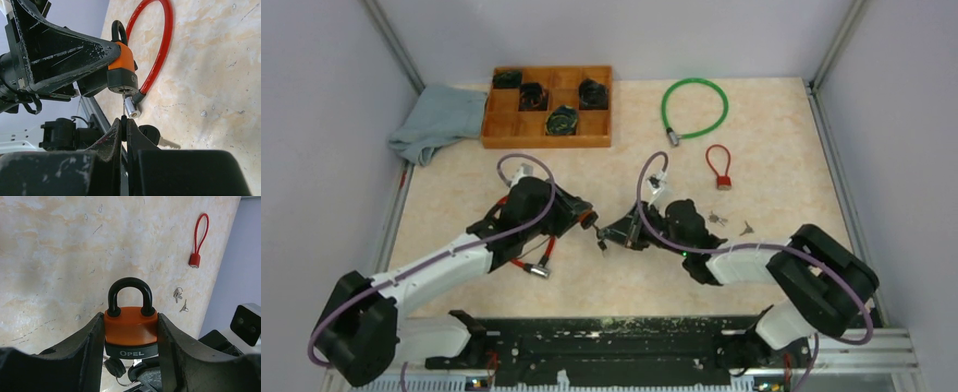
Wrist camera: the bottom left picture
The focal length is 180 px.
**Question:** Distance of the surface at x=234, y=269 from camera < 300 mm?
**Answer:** No

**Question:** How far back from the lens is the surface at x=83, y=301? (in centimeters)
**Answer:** Approximately 24.2 cm

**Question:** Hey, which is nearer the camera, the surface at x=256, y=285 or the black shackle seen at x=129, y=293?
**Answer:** The black shackle seen at x=129, y=293

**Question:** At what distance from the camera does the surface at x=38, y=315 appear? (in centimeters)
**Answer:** Approximately 20.1 cm

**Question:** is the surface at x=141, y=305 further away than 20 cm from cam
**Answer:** Yes

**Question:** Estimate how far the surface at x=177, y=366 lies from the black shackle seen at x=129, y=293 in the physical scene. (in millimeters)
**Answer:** Approximately 240 mm

